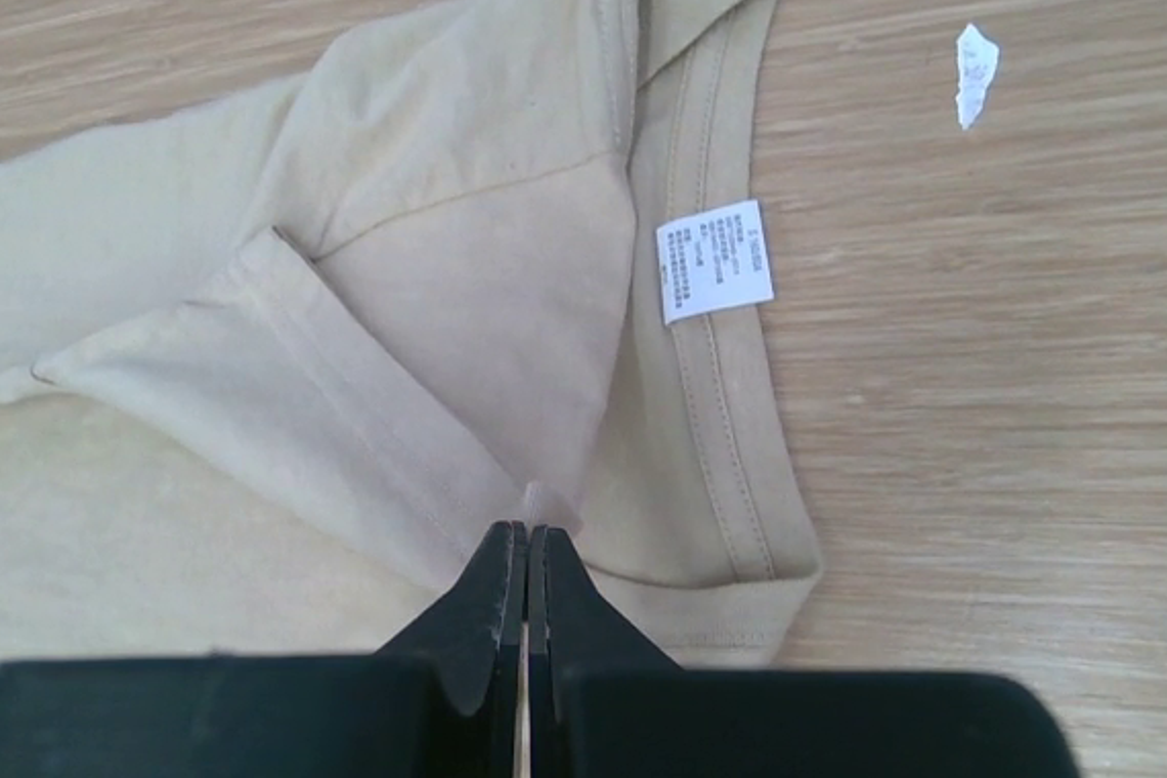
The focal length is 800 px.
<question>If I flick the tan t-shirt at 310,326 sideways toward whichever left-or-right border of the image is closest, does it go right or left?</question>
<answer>left</answer>
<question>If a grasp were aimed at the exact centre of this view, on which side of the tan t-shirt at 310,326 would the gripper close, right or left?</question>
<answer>right</answer>
